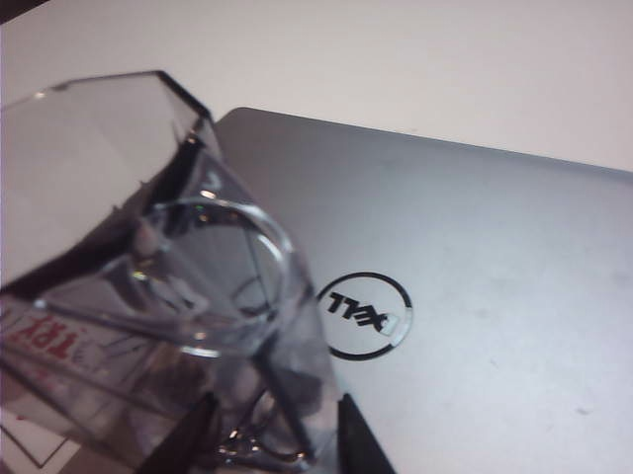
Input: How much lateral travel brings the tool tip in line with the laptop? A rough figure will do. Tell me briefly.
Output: Just about 7cm right.
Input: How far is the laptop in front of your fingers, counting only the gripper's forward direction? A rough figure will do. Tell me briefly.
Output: About 9cm along the axis.
